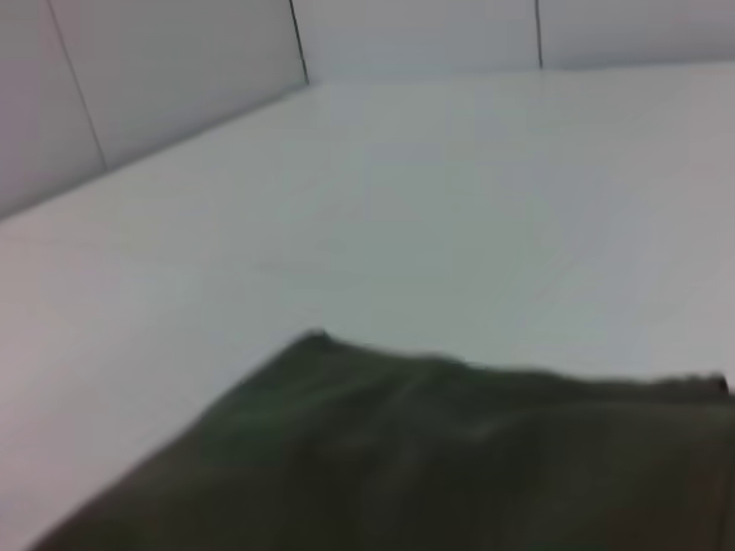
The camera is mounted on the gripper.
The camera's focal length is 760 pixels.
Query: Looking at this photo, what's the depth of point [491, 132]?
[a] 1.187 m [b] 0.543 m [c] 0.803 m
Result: [c]
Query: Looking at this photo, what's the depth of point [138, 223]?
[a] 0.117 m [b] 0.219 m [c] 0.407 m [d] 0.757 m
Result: [d]
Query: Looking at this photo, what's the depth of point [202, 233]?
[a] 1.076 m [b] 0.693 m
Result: [b]
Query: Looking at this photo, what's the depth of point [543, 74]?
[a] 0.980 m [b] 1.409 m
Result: [a]
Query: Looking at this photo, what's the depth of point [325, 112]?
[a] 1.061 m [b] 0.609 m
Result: [a]
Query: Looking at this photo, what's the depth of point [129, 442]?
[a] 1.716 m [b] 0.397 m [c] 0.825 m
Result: [b]
